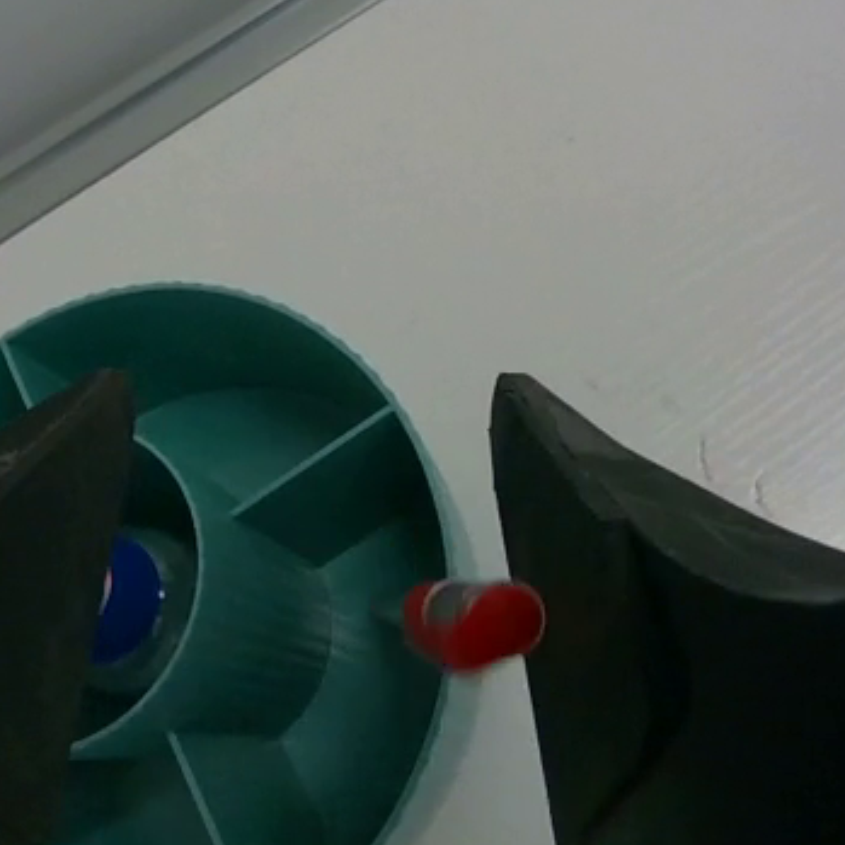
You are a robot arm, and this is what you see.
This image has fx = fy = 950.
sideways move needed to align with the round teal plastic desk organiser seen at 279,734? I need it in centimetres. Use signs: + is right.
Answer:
-1.0
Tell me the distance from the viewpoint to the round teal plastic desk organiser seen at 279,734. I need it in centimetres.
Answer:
23.4
